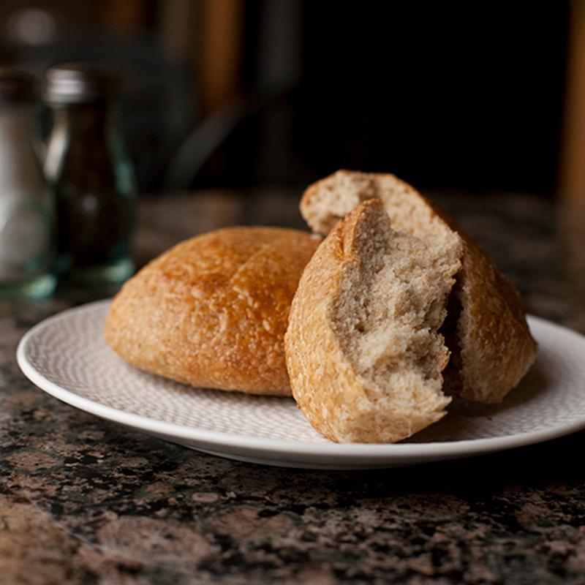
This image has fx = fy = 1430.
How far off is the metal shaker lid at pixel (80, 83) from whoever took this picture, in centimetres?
72.2
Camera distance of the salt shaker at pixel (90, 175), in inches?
28.9
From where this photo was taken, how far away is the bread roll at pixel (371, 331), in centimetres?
49.5
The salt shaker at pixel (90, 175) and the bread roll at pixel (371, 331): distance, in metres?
0.281
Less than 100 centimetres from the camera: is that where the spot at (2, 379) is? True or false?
true
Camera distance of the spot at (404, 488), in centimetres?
48.9
